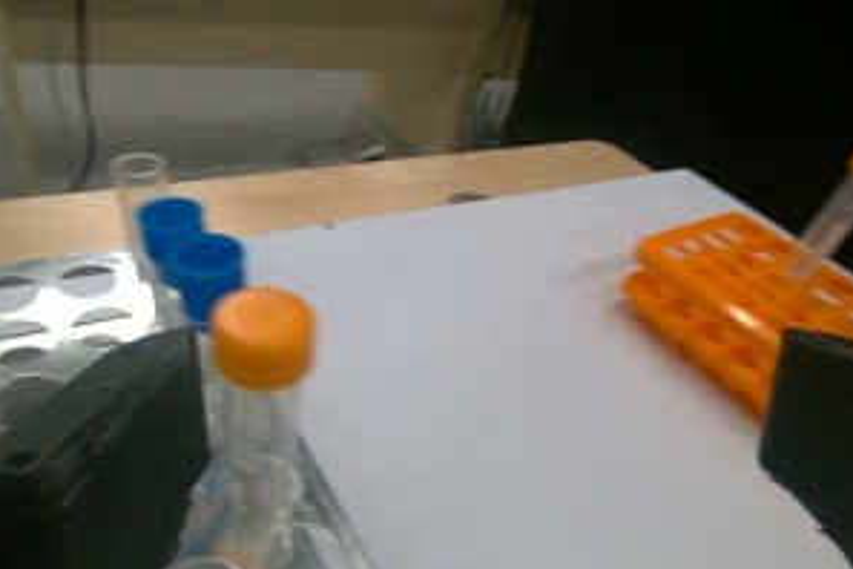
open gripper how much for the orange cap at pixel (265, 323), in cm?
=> Roughly 1.9 centimeters.
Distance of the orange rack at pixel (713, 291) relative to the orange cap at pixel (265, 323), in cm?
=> Roughly 29.3 centimeters.
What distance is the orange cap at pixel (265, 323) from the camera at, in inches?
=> Roughly 4.9 inches.
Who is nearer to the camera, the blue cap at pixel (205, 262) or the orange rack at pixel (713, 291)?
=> The blue cap.
